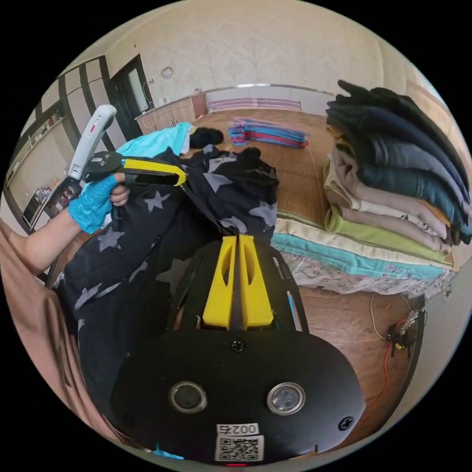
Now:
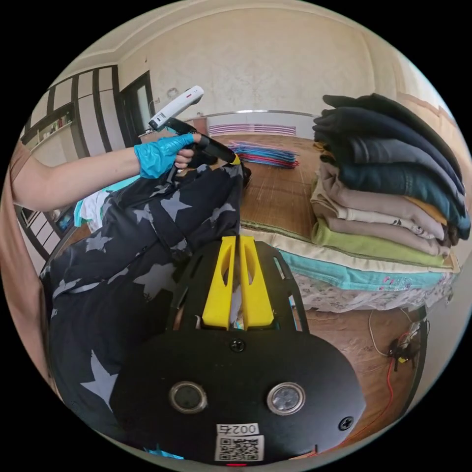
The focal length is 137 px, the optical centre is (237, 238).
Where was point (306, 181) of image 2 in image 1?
[317, 163]
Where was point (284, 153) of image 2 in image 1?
[294, 132]
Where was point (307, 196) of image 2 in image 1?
[318, 180]
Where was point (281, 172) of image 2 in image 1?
[291, 153]
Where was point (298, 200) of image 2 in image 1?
[311, 184]
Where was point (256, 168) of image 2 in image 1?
[266, 148]
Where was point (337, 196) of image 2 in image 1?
[351, 188]
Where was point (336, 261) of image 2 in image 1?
[346, 248]
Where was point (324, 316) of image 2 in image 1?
[329, 294]
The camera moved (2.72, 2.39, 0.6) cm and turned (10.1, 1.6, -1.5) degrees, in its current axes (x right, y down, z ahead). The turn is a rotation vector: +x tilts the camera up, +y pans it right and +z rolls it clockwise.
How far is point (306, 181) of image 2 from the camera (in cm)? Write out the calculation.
Same point in image 1: (317, 163)
Lens distortion: too large to triangulate
Depth by eye: about 45.8 cm
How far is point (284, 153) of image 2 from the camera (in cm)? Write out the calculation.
Same point in image 1: (294, 132)
Lens distortion: too large to triangulate
Depth by eye: about 49.7 cm
